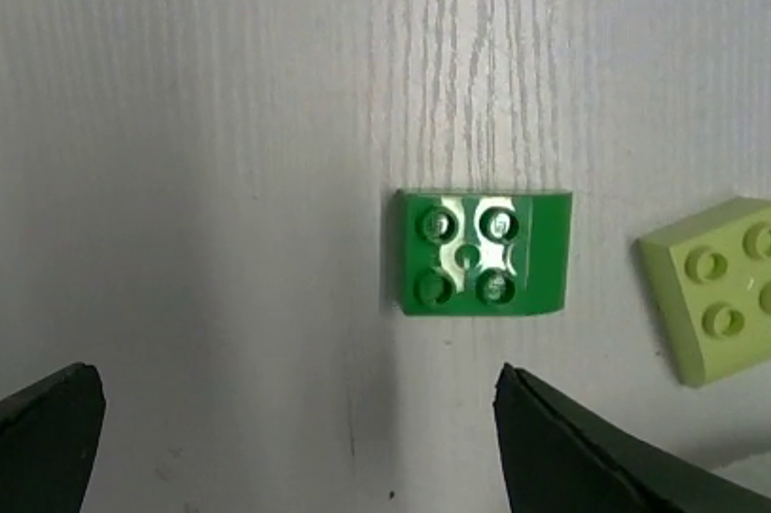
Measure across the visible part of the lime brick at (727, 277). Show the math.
Physical span ≈ 4.3 cm
Edge pixels: (706, 210), (755, 363)
Span in the image = √((755 − 706)² + (363 − 210)²) = 161 px
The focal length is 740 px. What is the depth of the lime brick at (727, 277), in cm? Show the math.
Depth = focal length × physical span / span in the image = 740 × 4.3 / 161 = 19.8 cm
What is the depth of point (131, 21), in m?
0.193
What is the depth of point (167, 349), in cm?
21.1
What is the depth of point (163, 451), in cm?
21.7
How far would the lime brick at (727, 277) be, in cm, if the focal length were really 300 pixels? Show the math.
Depth = focal length × physical span / span in the image = 300 × 4.3 / 161 = 8.0 cm
